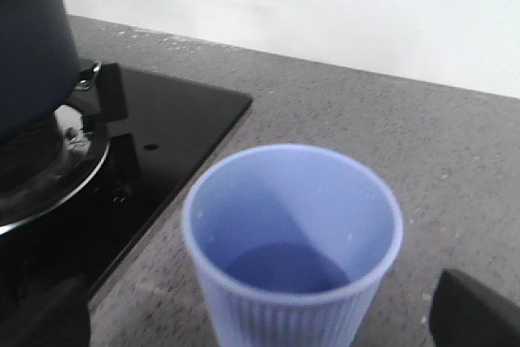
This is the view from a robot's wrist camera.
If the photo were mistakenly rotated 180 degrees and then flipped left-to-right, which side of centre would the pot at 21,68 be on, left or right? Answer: left
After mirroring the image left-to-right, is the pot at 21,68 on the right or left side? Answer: right
